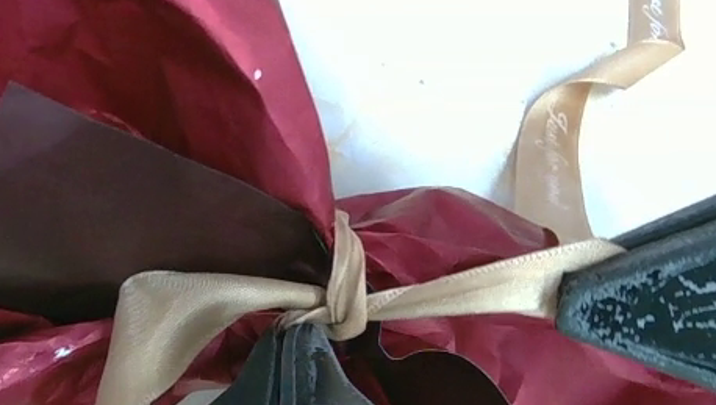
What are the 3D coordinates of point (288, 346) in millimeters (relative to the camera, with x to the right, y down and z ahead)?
(-13, 28, 127)

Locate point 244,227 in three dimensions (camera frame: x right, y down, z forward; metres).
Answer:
(-0.024, 0.005, 0.141)

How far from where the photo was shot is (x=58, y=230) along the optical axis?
0.127 m

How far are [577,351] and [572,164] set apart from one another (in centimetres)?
8.5

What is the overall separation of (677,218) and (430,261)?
0.183 ft

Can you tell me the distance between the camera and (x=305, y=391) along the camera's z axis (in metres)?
0.104

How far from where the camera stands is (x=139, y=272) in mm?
137

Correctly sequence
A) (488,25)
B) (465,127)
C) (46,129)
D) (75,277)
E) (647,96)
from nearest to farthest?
(46,129), (75,277), (465,127), (488,25), (647,96)

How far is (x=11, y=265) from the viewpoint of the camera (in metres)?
0.129

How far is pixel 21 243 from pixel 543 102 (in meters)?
0.226

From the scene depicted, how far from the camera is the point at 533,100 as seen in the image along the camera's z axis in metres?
0.294

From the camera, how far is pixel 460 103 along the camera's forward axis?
0.277m

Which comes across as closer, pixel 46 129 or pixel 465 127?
pixel 46 129

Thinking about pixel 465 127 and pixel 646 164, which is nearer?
pixel 465 127

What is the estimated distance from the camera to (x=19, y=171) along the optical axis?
0.117 m

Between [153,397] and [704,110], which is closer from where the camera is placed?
[153,397]

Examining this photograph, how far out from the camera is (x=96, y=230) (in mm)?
130

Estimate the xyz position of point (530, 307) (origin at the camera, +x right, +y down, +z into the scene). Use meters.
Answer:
(0.036, 0.022, 0.143)

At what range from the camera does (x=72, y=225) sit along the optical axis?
0.128m

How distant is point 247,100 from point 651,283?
0.088 meters

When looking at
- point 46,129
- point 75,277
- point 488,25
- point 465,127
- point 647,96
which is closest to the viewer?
point 46,129

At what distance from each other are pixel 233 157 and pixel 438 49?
0.493 feet

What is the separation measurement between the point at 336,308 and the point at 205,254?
1.20 inches
